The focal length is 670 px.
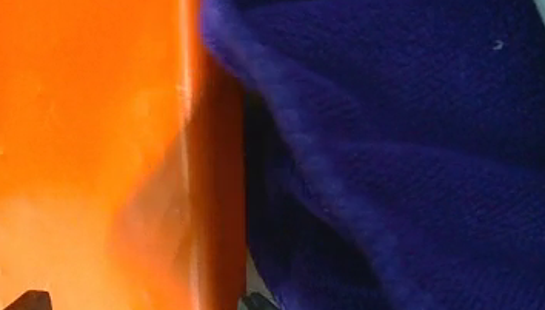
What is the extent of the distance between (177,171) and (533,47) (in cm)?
6.8

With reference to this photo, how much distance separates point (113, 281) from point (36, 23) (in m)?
0.065

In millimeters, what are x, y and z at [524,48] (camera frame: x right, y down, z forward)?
(36, -15, 108)

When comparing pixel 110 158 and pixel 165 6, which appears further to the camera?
pixel 110 158

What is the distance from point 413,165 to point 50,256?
10.5 cm

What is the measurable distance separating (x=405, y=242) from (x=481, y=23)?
0.121 feet

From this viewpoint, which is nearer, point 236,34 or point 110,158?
point 236,34

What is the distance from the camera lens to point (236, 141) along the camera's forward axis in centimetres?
13.9

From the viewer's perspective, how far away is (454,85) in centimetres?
11.3

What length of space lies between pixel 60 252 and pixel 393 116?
0.325 feet

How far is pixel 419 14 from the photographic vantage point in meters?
0.112

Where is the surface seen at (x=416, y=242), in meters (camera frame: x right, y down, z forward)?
(0.024, 0.015, 0.121)

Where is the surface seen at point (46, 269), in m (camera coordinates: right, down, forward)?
(-0.064, 0.032, 0.179)

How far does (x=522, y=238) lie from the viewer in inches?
4.59

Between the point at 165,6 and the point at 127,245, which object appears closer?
the point at 165,6

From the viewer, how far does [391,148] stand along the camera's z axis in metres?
0.119

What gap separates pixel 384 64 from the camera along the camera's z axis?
0.378ft

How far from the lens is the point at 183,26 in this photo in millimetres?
128

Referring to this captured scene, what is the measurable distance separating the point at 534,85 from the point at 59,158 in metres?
0.104

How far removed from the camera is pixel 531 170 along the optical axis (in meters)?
0.114

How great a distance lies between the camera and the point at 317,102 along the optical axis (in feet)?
0.385
